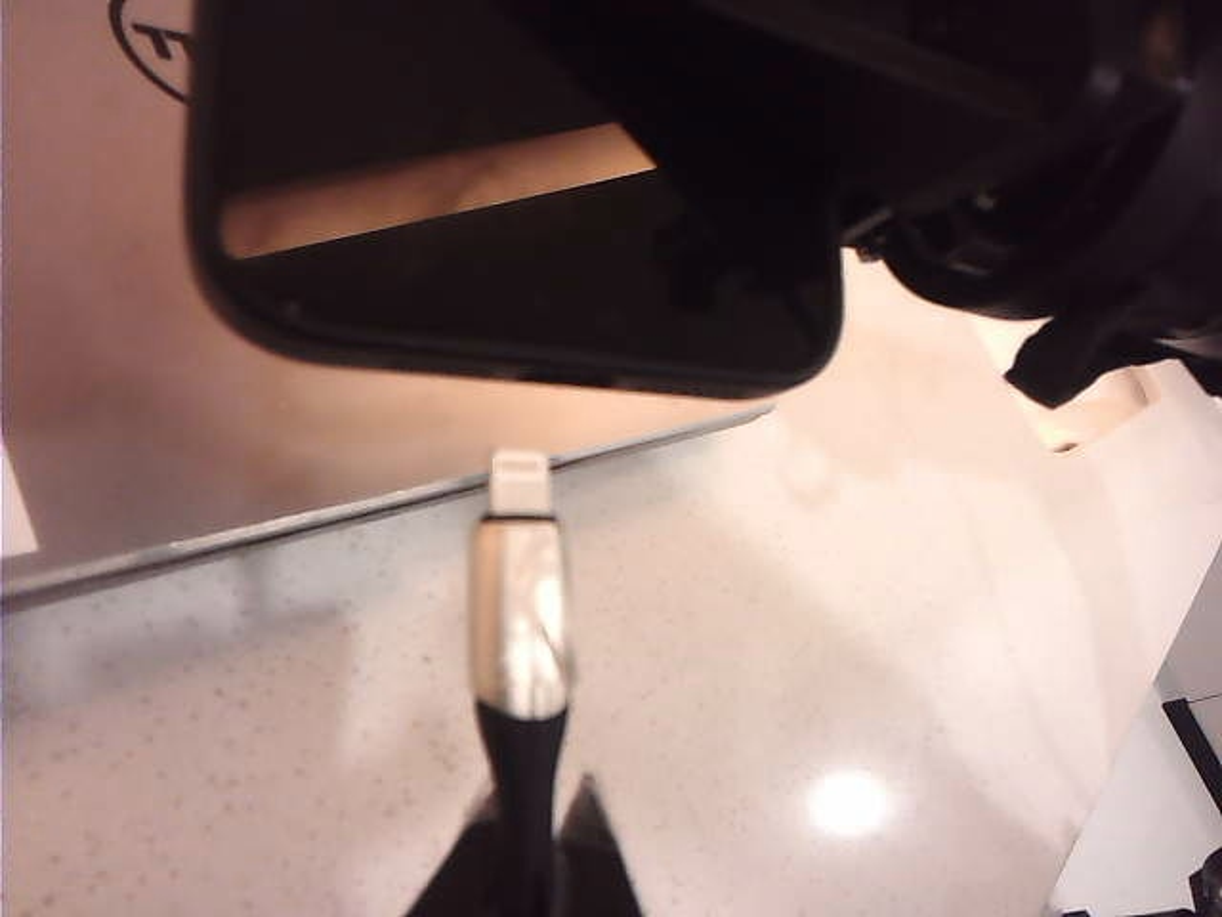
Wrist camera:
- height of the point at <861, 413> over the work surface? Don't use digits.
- zero millimetres
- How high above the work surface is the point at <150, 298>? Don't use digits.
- twenty-one millimetres
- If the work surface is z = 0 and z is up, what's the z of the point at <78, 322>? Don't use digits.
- twenty-one millimetres
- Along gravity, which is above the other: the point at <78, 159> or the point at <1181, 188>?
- the point at <1181, 188>
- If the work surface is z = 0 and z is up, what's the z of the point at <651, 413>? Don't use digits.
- twenty-two millimetres
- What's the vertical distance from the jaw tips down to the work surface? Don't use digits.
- eighty-six millimetres
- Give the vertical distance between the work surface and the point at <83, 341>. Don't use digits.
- twenty millimetres
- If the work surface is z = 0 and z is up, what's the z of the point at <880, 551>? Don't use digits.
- zero millimetres
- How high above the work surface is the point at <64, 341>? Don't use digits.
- twenty-one millimetres
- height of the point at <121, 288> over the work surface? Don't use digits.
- twenty-one millimetres
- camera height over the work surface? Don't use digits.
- one hundred sixty-eight millimetres
